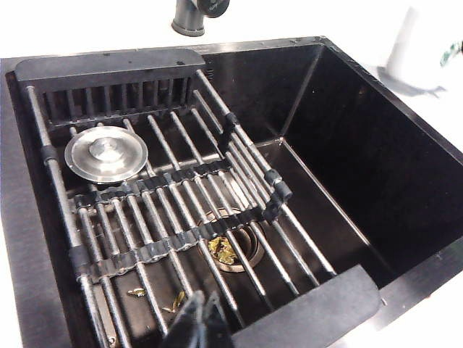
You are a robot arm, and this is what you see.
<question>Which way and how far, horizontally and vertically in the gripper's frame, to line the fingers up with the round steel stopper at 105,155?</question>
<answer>left 139 mm, then down 77 mm</answer>
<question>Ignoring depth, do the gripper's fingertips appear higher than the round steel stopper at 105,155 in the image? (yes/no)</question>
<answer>no</answer>
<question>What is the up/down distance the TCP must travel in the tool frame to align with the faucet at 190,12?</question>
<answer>up 55 mm</answer>
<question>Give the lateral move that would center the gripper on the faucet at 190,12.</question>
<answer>left 59 mm</answer>
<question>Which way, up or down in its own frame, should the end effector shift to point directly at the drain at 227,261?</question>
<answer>down</answer>
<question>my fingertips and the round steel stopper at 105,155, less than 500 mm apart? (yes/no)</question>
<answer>yes</answer>
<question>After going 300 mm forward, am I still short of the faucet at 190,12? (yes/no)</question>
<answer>yes</answer>
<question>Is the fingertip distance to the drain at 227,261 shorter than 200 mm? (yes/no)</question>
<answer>no</answer>
